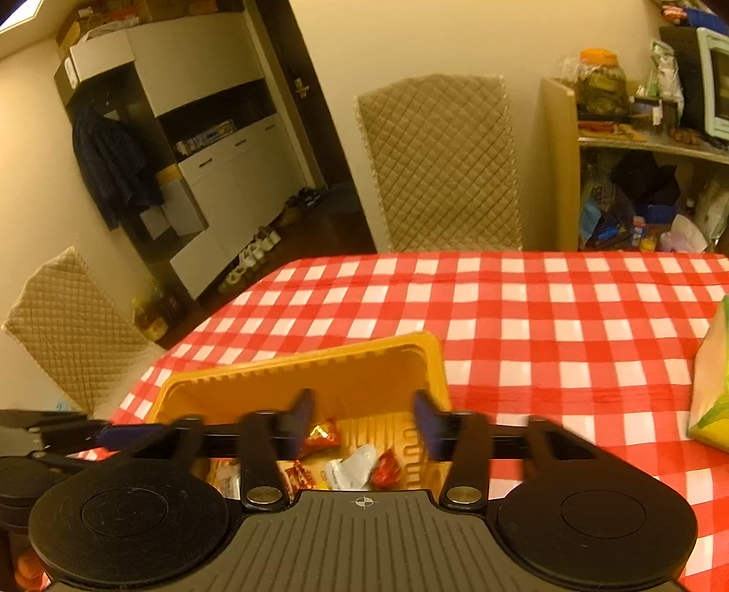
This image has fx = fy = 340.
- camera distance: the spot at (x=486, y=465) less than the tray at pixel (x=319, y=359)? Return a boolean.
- true
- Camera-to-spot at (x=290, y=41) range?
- 2.18 m
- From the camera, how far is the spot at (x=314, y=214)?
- 2.74 m
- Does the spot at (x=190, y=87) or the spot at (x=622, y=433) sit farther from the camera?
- the spot at (x=190, y=87)
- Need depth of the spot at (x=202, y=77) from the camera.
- 1.77 m
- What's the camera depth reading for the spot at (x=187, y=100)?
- 1.72 m
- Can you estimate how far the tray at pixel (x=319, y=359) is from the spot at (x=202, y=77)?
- 2.53 m
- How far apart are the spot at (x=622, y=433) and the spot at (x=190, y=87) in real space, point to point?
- 2.62 m
